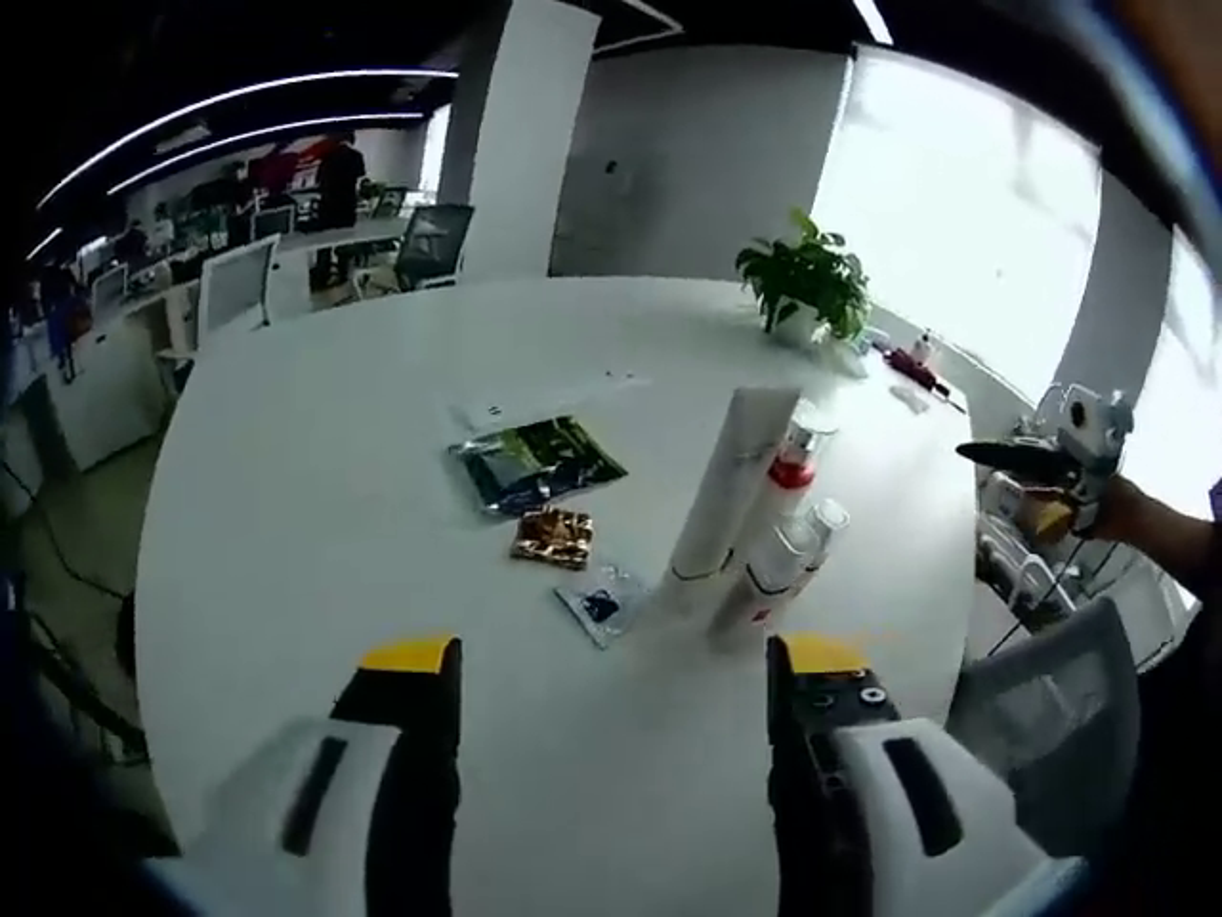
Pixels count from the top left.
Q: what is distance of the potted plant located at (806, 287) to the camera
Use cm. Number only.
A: 84.9
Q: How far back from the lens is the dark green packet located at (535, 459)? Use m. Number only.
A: 0.411
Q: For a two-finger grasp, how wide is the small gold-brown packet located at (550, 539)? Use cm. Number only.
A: 6.4
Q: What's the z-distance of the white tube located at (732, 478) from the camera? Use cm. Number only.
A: 23.2
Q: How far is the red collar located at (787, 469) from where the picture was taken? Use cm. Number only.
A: 25.3
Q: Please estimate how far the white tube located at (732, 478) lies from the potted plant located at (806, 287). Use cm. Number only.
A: 85.0
